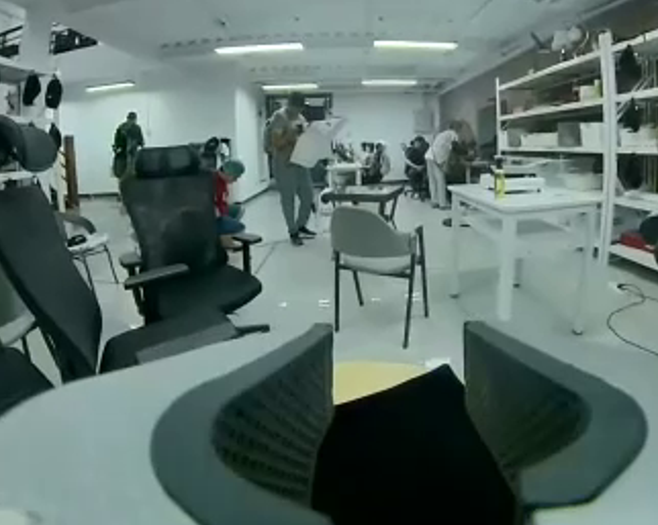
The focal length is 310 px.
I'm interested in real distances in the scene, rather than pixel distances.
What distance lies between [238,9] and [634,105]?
4.32 meters

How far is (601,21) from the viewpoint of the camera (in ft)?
5.70

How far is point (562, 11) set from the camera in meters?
2.08

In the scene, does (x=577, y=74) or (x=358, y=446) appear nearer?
(x=358, y=446)

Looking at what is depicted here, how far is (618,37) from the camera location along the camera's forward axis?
158.1 cm

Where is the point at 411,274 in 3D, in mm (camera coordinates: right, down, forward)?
(427, 74, 1609)

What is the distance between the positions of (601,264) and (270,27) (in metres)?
4.94

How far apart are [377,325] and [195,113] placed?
4784 millimetres

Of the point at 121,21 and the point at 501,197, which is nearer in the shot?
the point at 501,197

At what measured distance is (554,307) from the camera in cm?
173.2

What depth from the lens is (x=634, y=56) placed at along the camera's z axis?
1.19 metres

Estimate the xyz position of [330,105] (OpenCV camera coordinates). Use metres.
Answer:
(-0.057, -2.674, 4.874)

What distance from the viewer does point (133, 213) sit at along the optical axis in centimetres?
151.7

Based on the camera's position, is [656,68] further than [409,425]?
Yes

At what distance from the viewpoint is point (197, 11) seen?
9.471ft

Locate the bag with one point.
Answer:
(419, 499)

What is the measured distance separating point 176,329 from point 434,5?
404.9 cm

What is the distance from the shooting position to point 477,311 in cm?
187.8
